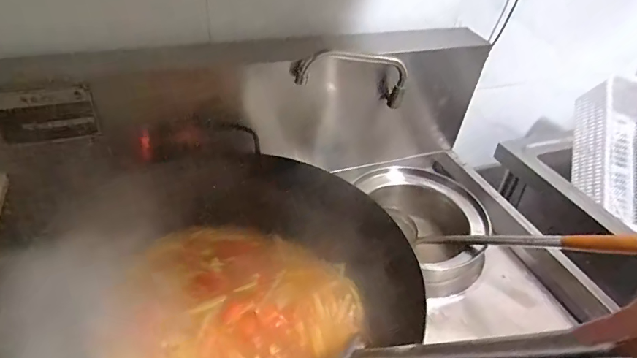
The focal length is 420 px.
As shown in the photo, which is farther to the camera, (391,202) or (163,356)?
(391,202)

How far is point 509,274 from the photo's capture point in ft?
2.96

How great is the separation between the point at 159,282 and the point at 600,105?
46.05 inches

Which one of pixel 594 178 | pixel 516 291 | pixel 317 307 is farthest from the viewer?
pixel 594 178

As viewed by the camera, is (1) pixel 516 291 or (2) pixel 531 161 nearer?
(1) pixel 516 291

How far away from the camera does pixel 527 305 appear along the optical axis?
2.795 ft

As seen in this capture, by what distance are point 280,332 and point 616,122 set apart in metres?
1.33

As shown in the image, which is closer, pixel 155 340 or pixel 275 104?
pixel 155 340

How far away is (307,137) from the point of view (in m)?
1.20

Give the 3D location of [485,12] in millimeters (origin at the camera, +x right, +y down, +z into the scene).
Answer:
(441, -441, 1119)

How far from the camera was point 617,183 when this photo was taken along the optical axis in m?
1.30

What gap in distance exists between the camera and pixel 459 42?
1004 millimetres

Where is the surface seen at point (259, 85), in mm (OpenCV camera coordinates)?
(-159, -253, 1143)

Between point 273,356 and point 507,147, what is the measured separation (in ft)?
3.09

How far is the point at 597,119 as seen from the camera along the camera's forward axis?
1143mm

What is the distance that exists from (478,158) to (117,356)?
1.40 m

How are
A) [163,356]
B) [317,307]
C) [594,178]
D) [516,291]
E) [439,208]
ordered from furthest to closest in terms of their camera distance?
[594,178] > [439,208] > [516,291] > [317,307] > [163,356]

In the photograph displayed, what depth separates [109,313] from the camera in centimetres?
63.3

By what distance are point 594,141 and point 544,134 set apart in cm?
36.7

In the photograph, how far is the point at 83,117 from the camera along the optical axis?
0.73 meters

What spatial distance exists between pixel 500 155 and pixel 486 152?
29.7 cm

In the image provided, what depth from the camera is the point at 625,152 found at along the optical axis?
132.5 centimetres

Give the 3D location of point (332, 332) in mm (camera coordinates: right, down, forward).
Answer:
(21, 229, 632)
